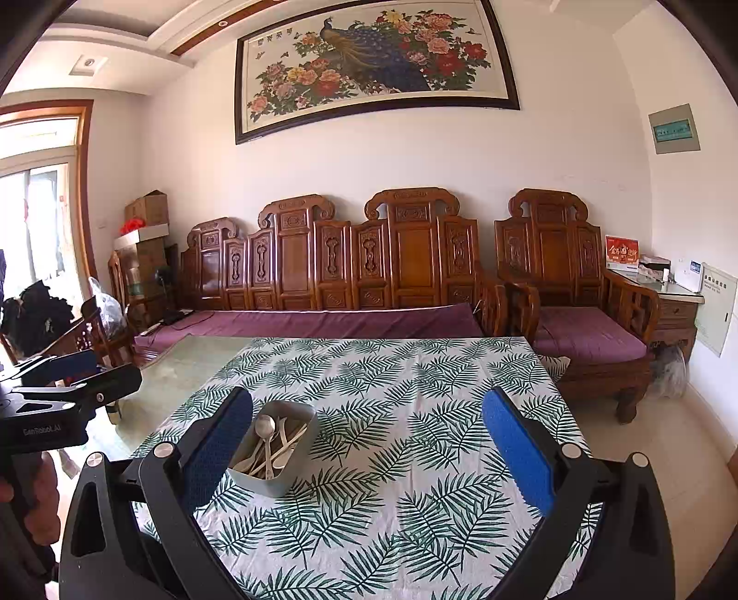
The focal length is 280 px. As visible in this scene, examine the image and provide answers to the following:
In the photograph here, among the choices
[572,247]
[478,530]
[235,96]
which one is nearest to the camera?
[478,530]

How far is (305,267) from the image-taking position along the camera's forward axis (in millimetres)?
1656

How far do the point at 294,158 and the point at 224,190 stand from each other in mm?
586

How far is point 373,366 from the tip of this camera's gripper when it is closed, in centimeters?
67.0

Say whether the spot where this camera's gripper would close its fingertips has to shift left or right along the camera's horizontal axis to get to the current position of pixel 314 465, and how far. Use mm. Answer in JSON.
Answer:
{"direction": "left", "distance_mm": 99}

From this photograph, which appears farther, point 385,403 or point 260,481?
point 385,403

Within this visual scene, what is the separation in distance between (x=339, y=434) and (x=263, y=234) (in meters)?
1.506

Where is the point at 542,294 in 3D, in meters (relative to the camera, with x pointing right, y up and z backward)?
(0.965, 0.095, -1.353)

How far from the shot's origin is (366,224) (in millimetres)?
1548

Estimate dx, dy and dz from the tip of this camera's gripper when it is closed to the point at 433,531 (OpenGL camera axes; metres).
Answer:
(0.095, -0.282, -0.184)

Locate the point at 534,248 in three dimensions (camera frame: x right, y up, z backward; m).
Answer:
(0.915, 0.345, -1.341)

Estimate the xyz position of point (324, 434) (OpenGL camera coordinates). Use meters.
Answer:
(-0.087, -0.253, -0.542)

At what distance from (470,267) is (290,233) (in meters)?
1.068

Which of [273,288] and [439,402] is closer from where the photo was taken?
[439,402]

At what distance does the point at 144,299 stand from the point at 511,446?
2196 mm

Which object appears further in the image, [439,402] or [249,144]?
[249,144]

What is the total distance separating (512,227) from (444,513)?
1.446m

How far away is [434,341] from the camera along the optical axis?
0.892 m

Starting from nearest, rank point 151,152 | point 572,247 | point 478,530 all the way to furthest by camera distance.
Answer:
point 478,530
point 572,247
point 151,152

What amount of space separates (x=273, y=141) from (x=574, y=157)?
6.177ft

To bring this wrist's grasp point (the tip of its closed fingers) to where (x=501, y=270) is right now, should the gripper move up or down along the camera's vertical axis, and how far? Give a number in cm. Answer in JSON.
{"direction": "up", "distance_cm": 25.3}

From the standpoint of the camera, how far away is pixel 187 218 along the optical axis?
6.012 ft

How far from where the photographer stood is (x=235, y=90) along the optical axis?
1.404m

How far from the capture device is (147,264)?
1.648 m

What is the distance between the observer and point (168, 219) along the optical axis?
1.875 meters

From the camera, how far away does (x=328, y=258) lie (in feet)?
5.305

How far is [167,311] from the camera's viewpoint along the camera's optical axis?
1.721m
